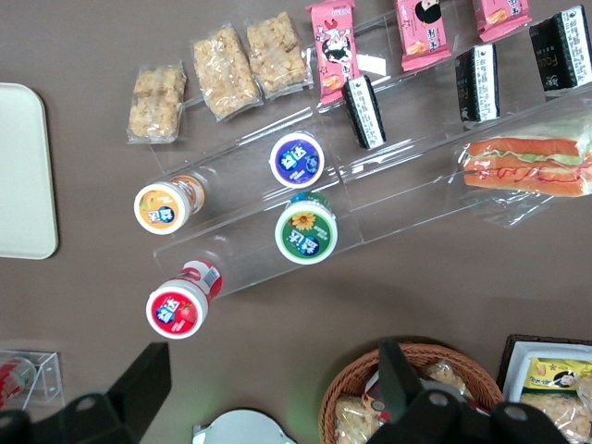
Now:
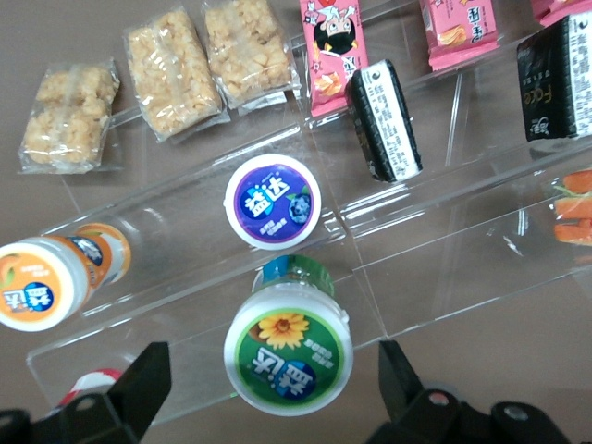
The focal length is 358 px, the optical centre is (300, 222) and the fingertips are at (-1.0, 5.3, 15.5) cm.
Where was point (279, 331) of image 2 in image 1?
[302, 222]
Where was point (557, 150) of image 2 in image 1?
[473, 128]
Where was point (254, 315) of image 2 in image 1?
[290, 214]
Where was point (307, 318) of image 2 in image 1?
[315, 215]
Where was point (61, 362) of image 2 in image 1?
[173, 255]
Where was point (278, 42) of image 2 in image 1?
[298, 51]
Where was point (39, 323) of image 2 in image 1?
[166, 229]
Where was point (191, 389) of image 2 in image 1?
[248, 273]
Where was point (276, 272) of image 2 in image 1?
[298, 199]
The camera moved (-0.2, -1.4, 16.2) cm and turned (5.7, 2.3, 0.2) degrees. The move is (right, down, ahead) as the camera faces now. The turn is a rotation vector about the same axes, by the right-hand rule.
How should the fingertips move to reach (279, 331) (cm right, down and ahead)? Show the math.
Match in image 1: (302, 222)
Lens distortion: small
With the camera's turn undone = (302, 222) rotated by (-5.7, -2.3, -0.2) degrees = (288, 258)
Shift in y = 258 − 331 = -73 px
Pixels from centre = 258 − 222 = 36 px
Depth = (focal length × move down − pixels from centre × move ahead) / shift = (358 × (-1.4) − 36 × 16.2) / (-73) = (-501.2 − 583.2) / (-73) = -1084.4 / (-73) = 14.9 cm
Right of the camera = (x − centre x) × depth / focal length = (279 − 300) × 14.9 / 358 = -0.9 cm
Down from the camera = (y − centre y) × depth / focal length = (331 − 222) × 14.9 / 358 = 4.5 cm
Offset = (right, down, depth) − fingertips = (-0.9, 4.5, 14.9) − (-1.0, 5.3, 15.5) = (0.1, -0.8, -0.6) cm
If I closed now, would that point be between the fingertips? yes
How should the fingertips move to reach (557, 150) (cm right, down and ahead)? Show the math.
Match in image 1: (473, 128)
Lens distortion: small
With the camera's turn undone = (473, 128) rotated by (-5.7, -2.3, -0.2) degrees = (452, 166)
Shift in x = 452 − 557 = -105 px
Pixels from centre = 452 − 300 = 152 px
Depth = (focal length × move right − pixels from centre × move ahead) / shift = (358 × (-0.2) − 152 × 16.2) / (-105) = (-71.6 − 2462.4) / (-105) = -2534 / (-105) = 24.1 cm
Right of the camera ≈ 17.6 cm
Down from the camera ≈ -4.9 cm
Offset = (right, down, depth) − fingertips = (17.6, -4.9, 24.1) − (-1.0, 5.3, 15.5) = (18.6, -10.2, 8.6) cm
If I closed now, would that point be between the fingertips? no
